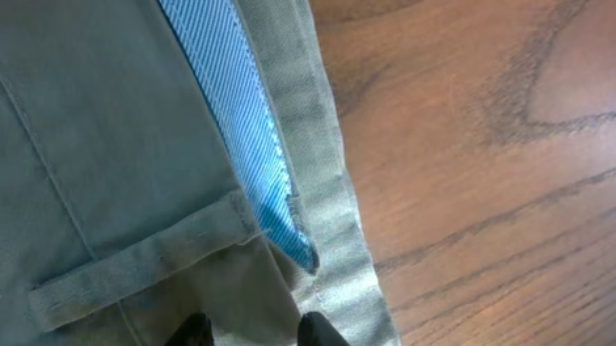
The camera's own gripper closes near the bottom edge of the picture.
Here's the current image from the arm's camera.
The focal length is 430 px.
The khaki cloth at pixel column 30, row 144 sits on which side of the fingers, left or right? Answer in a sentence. In the photo, the khaki cloth at pixel column 30, row 144 is found to the left of the gripper.
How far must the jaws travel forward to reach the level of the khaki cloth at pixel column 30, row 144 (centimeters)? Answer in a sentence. In the gripper's forward direction, the gap from the tips to the khaki cloth at pixel column 30, row 144 measures 1.8cm.
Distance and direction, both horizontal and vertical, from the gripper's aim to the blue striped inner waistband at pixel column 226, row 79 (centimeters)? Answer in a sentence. To line the gripper up with the blue striped inner waistband at pixel column 226, row 79, it should move 0.7cm left and 5.0cm up.
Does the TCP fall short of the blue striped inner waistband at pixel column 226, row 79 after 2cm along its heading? Yes
